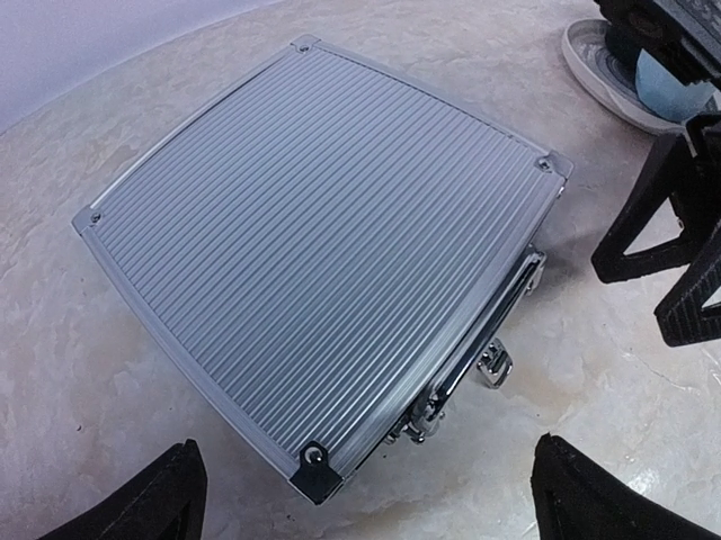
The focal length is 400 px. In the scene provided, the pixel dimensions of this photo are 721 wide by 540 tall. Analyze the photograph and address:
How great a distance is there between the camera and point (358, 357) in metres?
0.149

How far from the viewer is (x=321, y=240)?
0.173 metres

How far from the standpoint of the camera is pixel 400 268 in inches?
6.49

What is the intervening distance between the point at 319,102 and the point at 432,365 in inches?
6.21

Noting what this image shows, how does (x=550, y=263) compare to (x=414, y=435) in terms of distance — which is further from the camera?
(x=550, y=263)

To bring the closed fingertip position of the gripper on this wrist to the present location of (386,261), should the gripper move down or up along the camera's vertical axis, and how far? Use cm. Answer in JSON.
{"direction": "up", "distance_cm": 5.5}

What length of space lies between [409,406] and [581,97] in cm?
32.2

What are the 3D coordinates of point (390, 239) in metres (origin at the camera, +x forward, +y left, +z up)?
(0.171, -0.012, 0.014)

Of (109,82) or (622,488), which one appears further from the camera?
(109,82)

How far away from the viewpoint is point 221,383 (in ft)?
0.482

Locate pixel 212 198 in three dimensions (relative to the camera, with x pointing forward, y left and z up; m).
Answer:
(0.189, 0.075, 0.036)

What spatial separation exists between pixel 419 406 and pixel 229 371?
77mm

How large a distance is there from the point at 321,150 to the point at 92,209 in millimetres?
137

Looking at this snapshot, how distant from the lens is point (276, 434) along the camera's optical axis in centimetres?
13.7

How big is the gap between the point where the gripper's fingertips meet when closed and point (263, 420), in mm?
60

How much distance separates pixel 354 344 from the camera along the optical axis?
15.1 centimetres

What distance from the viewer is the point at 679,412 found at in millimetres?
180

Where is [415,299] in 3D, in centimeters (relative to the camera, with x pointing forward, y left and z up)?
(15.8, -2.1, -1.2)

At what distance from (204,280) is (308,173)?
72mm

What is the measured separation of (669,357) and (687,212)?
0.348 feet

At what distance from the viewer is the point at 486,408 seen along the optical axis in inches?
7.70

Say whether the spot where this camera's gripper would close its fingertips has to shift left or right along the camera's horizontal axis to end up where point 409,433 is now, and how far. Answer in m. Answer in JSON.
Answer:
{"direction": "right", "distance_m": 0.020}

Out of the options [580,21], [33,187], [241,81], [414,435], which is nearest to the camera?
[414,435]

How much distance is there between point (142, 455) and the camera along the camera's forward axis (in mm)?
190

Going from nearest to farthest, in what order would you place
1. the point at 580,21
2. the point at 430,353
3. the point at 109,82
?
the point at 430,353
the point at 580,21
the point at 109,82

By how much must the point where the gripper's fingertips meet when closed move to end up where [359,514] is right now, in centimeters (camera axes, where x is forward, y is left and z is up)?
(8.0, 0.2, -7.2)

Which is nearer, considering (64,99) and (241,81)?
(241,81)
